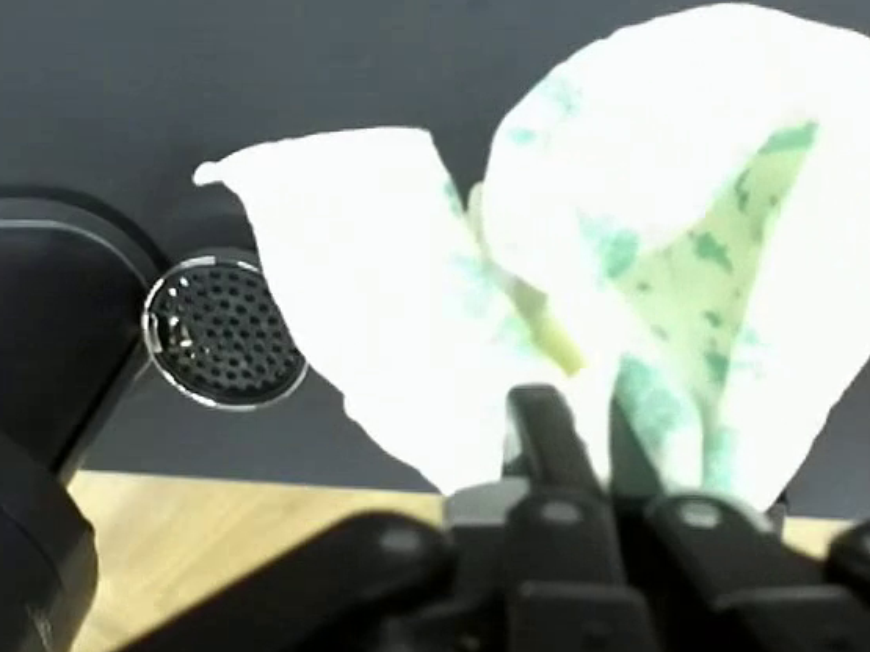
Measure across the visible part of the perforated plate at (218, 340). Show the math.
True span ≈ 8.6 cm
Opposite edges: (180, 265), (252, 408)
Span in the image = √((252 − 180)² + (408 − 265)²) = 160 px
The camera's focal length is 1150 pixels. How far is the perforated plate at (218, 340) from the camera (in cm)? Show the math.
Depth = focal length × true span / span in the image = 1150 × 8.6 / 160 = 61.8 cm
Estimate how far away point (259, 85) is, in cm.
55.9
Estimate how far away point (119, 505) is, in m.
1.743
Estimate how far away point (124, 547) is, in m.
1.780
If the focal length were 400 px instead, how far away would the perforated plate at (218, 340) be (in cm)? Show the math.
Depth = focal length × true span / span in the image = 400 × 8.6 / 160 = 21.5 cm
